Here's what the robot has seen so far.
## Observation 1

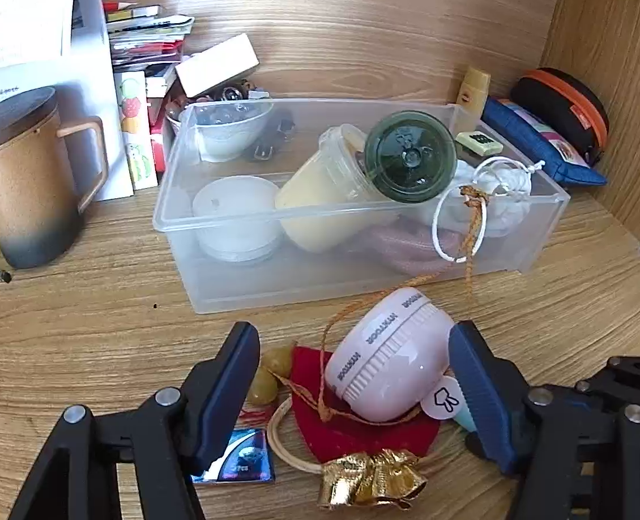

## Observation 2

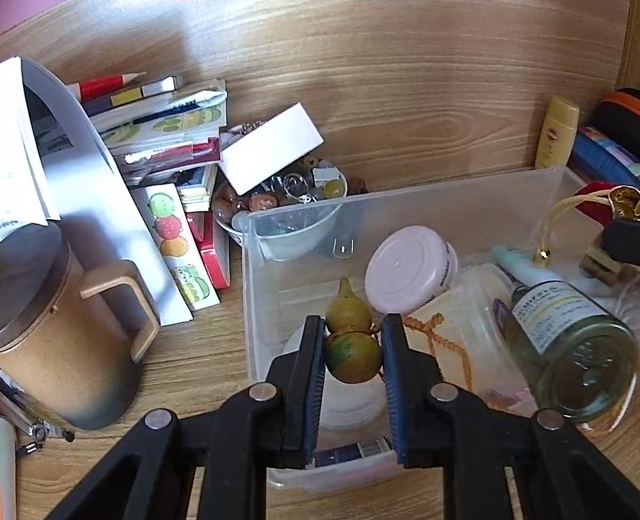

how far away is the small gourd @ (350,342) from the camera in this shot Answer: 11.1 cm
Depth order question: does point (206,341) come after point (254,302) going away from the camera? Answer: yep
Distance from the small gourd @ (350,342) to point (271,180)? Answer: 16.9 cm
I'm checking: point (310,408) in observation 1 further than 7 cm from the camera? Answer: yep
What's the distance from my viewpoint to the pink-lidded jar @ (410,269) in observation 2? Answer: 20.4 cm
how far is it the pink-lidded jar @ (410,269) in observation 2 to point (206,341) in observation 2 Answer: 15.1 cm
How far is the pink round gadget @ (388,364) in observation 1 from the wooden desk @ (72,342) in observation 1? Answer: 18.6 cm
